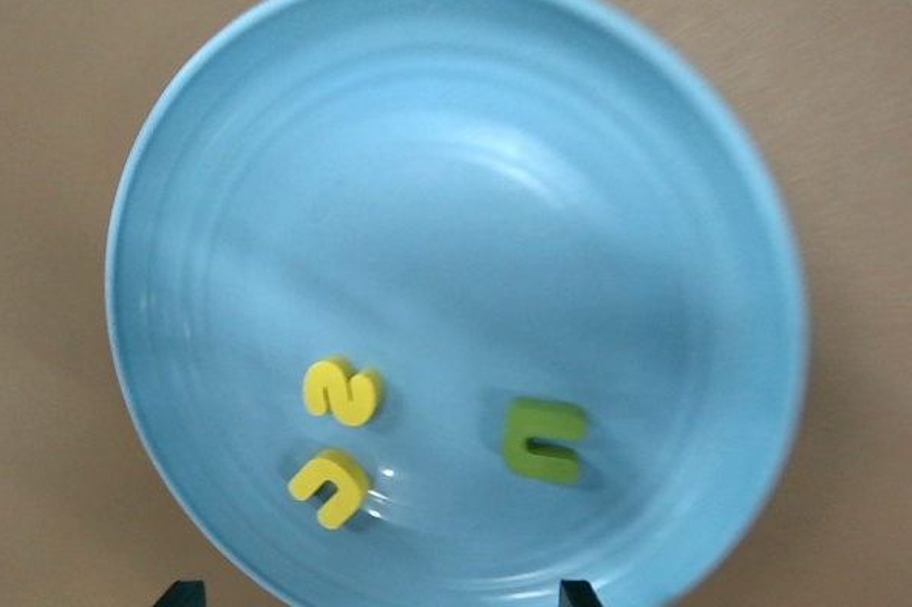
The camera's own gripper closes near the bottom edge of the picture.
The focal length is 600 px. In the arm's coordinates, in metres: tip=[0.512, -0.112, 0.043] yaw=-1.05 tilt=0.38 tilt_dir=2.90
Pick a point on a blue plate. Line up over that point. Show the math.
Blue plate: at (540, 221)
Where the gripper would land: (423, 510)
Gap right in the picture ≈ 0.033 m
Gap up in the picture ≈ 0.095 m
Picture right, in the arm's axes = (cos(yaw), sin(yaw)) = (cos(-1.05), sin(-1.05)) = (0.498, -0.867)
Picture up, in the arm's axes = (-sin(yaw), cos(yaw)) = (0.867, 0.498)
Move = gap right * picture right + gap up * picture up = 0.033 * (0.498, -0.867) + 0.095 * (0.867, 0.498) = (0.099, 0.019) m
Goal = tip + move = (0.512, -0.112) + (0.099, 0.019) = (0.611, -0.093) m
Length of the move = sqrt(0.099^2 + 0.019^2) = 0.101 m
Lined up before moving (within 0.02 m)? 0.101 >= 0.02, so no
